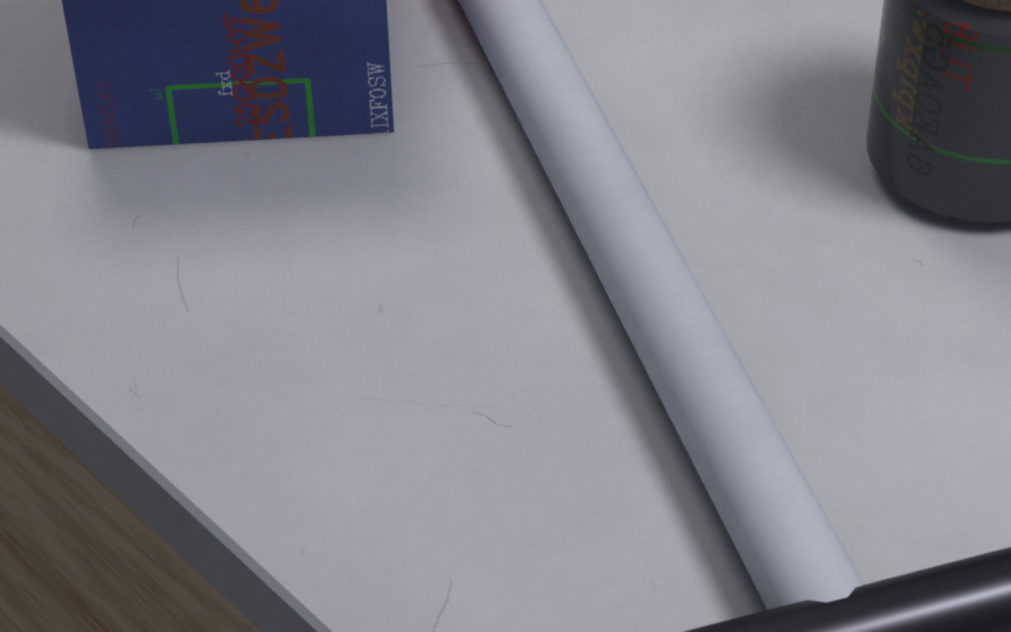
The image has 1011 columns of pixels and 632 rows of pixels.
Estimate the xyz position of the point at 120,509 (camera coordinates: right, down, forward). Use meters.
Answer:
(-0.293, 0.147, 1.706)

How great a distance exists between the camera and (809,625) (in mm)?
550

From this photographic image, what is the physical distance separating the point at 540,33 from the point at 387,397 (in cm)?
14.9

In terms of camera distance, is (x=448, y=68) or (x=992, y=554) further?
(x=448, y=68)

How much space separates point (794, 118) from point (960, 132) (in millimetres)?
80

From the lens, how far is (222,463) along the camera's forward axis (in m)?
0.63

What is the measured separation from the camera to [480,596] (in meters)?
0.59

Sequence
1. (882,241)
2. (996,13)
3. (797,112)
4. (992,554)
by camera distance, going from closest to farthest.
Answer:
(992,554) → (996,13) → (882,241) → (797,112)

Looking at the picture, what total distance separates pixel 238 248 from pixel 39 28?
14.0 cm

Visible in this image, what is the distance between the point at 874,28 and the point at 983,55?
0.13 meters

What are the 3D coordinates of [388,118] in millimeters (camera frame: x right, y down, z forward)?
(-38, -64, 728)

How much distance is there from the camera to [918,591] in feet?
1.83

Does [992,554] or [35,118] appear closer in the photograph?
[992,554]

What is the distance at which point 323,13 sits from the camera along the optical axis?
69.8 cm

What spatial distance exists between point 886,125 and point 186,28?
219 mm

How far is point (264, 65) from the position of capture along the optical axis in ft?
2.33

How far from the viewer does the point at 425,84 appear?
75.2 centimetres

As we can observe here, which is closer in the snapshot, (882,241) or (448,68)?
(882,241)

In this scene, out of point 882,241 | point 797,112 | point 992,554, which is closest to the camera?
point 992,554

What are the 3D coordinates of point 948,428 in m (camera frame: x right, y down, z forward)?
(0.125, 0.032, 0.634)

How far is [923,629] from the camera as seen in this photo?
0.55 m

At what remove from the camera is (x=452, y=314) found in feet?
2.20

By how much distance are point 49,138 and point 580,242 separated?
0.593 ft
